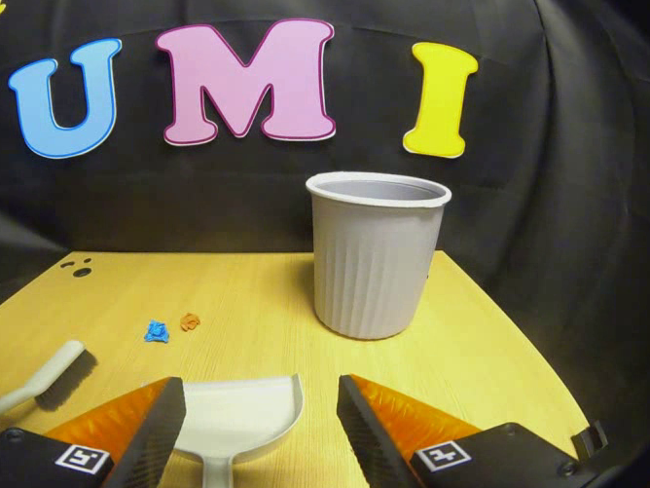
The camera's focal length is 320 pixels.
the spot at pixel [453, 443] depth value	75 mm
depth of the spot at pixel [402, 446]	84 mm
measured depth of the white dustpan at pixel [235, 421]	310 mm
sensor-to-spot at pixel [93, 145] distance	536 mm
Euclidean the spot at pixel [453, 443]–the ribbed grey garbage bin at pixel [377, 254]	343 mm
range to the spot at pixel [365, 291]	442 mm
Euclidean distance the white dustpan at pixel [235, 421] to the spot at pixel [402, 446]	310 mm
